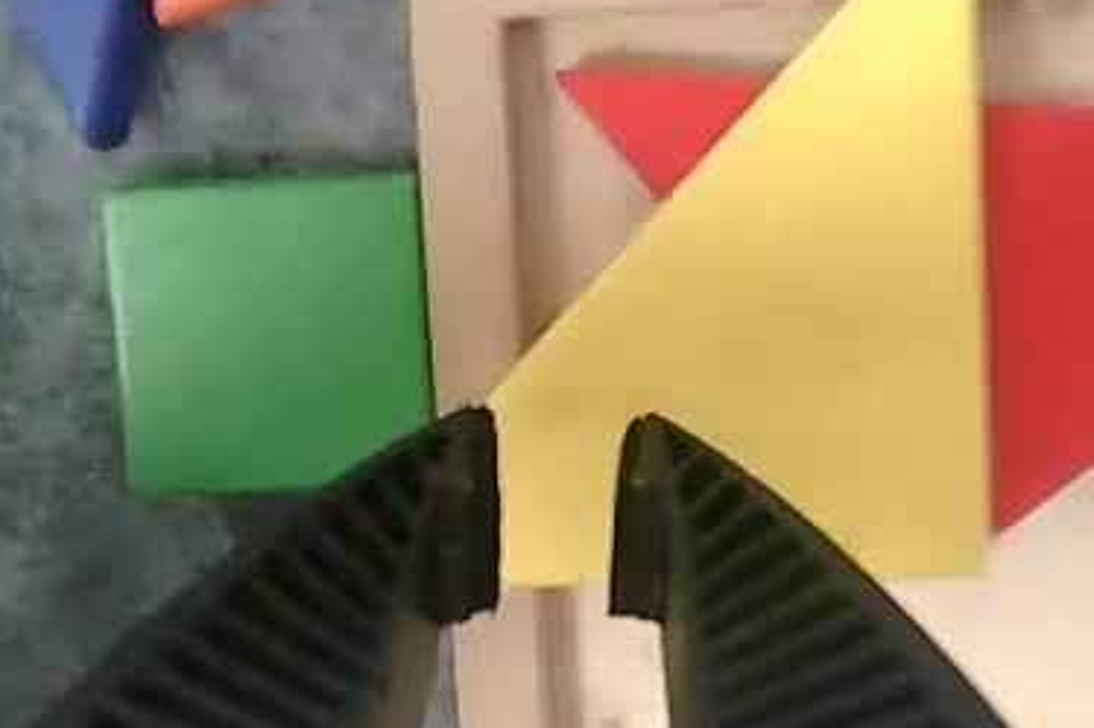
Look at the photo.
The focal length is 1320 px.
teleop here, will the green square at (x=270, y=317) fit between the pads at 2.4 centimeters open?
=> No.
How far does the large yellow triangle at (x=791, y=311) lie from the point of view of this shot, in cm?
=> 13.3 centimeters.
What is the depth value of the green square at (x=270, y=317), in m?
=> 0.145 meters.
